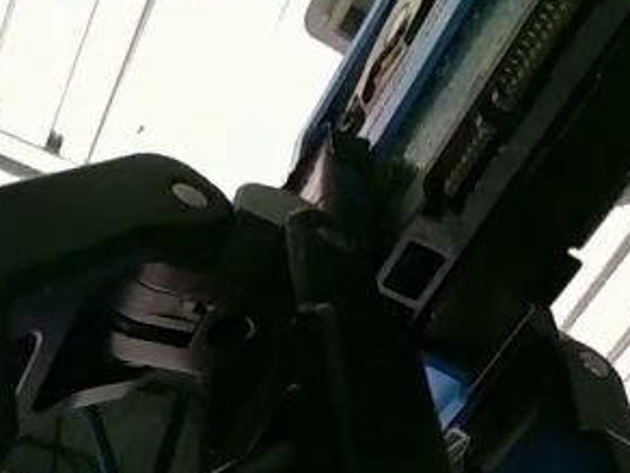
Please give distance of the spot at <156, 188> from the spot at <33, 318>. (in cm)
2.6cm
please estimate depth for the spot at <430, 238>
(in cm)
12.0cm
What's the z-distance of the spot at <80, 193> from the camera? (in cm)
10.2cm
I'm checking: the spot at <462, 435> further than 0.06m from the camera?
Yes
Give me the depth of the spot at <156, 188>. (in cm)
10.9cm
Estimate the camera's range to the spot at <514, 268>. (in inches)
4.7in
